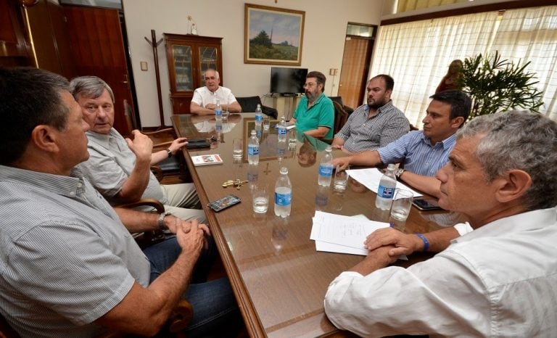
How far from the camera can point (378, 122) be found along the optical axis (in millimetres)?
2297

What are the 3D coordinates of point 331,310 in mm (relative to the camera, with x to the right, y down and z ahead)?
(132, 356, 643)

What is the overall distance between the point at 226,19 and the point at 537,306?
5282 mm

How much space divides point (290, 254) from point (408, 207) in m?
0.61

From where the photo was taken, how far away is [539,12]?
326 centimetres

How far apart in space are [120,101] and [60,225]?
4.38 metres

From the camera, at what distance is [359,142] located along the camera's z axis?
2430 millimetres

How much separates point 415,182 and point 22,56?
3.42 metres

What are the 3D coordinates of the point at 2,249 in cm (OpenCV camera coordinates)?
(-63, 18, 58)

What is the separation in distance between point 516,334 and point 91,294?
93cm

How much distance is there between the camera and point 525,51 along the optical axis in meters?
3.47

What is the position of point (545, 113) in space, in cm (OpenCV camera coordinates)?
(354, -74, 340)

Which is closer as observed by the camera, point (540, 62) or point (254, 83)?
point (540, 62)

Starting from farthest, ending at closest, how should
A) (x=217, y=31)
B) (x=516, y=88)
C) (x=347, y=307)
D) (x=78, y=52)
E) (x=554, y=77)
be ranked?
(x=217, y=31) → (x=78, y=52) → (x=554, y=77) → (x=516, y=88) → (x=347, y=307)

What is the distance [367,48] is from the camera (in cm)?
590

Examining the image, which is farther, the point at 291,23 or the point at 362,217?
the point at 291,23

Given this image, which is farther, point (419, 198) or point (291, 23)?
point (291, 23)

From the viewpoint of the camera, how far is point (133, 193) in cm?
137

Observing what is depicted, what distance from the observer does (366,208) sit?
1.18m

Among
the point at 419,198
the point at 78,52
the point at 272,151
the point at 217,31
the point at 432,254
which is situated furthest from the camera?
the point at 217,31

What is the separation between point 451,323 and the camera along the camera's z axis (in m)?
0.52

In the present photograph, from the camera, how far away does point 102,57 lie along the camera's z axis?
13.1ft

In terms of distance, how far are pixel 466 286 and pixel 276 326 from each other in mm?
423
